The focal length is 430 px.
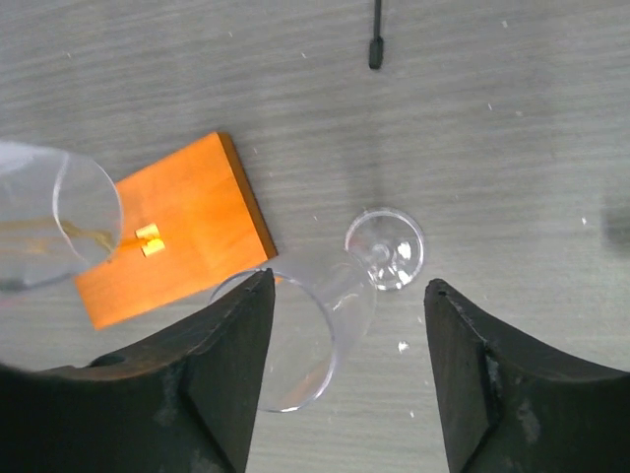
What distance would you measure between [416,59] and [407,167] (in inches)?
3.19

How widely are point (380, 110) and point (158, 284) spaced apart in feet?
0.829

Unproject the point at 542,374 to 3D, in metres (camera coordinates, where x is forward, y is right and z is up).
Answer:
(0.060, 0.034, -0.021)

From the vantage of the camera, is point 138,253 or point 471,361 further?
point 138,253

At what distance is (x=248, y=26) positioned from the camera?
0.362 meters

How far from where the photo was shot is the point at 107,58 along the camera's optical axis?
1.365 ft

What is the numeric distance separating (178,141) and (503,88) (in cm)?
28.1

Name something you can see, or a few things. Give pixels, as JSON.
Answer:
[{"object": "bowl", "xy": [304, 336]}]

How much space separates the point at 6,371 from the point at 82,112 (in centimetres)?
46.0

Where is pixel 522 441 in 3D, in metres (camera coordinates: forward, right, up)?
(0.058, 0.030, -0.030)

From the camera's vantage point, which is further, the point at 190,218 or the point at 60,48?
the point at 60,48

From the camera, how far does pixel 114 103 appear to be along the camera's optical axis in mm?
420

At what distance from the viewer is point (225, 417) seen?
3.65 inches

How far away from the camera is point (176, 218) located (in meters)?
0.389

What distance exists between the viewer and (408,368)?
0.355m

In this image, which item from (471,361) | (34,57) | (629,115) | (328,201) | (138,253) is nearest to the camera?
(471,361)

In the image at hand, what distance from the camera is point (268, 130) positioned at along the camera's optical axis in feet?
1.209

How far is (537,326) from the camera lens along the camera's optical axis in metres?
0.313
